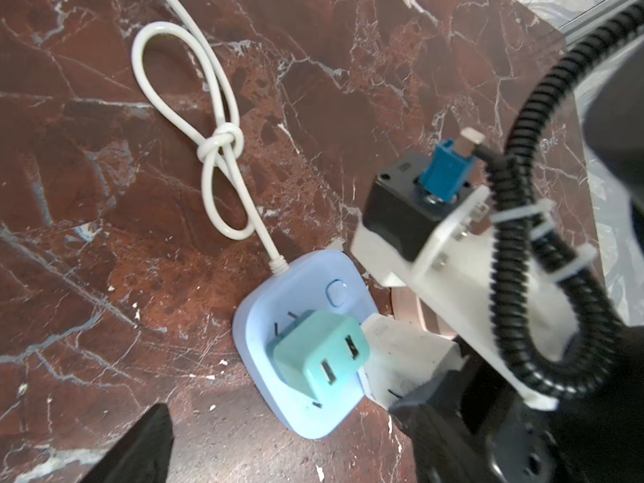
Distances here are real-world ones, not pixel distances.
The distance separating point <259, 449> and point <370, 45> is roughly 34.7cm.
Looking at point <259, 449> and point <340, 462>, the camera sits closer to point <259, 449>.
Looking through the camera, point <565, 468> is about 11.5cm away.
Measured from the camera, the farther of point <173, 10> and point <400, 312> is point <400, 312>.
